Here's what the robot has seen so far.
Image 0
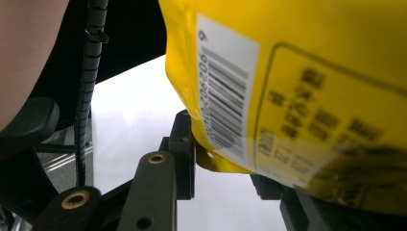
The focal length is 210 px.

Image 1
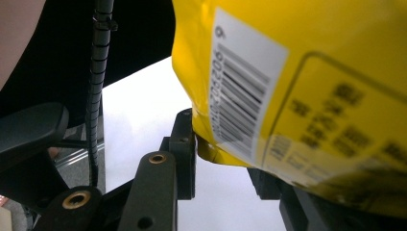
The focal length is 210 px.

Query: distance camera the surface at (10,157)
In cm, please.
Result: 24.3 centimetres
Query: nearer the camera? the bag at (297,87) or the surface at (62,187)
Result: the bag at (297,87)
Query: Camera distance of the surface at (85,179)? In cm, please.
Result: 110.9 centimetres
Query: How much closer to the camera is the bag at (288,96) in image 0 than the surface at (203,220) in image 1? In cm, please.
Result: 14.6 centimetres
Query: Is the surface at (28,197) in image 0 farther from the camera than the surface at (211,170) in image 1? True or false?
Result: true
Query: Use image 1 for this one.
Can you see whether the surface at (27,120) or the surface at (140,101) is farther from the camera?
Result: the surface at (140,101)
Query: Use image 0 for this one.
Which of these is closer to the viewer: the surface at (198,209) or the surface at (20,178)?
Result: the surface at (198,209)
